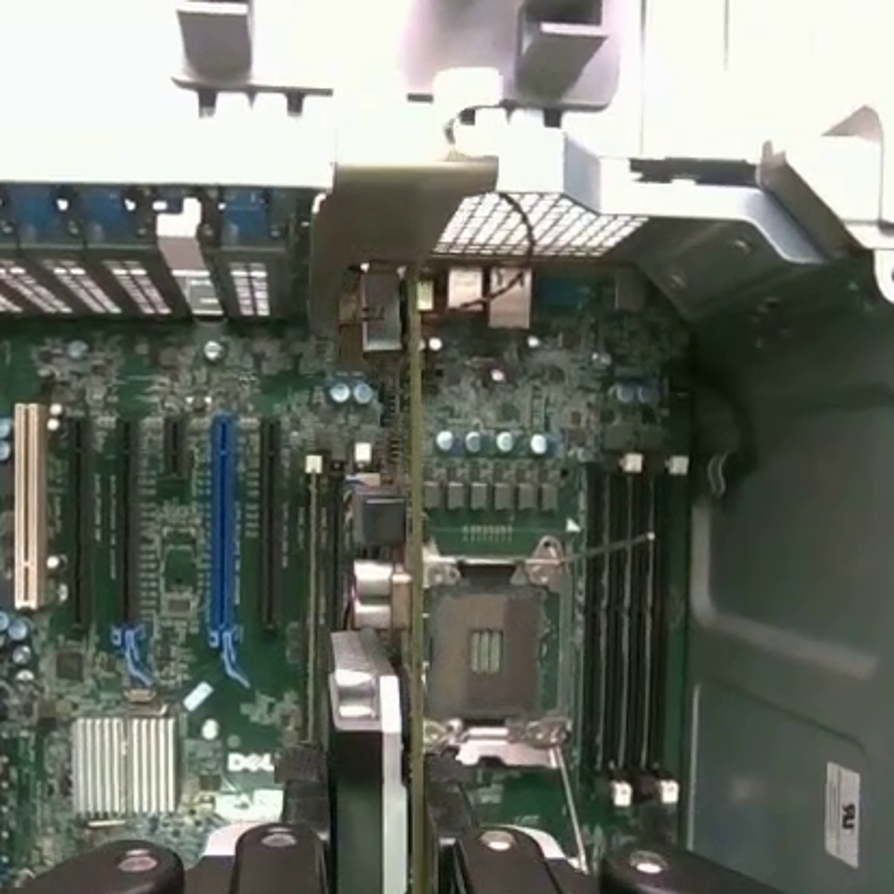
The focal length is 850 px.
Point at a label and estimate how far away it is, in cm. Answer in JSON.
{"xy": [841, 782], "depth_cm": 27.5}
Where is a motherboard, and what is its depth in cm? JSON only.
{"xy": [165, 473], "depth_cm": 36.5}
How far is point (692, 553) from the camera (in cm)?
38.0
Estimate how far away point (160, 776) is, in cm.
36.7
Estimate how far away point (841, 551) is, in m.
0.274
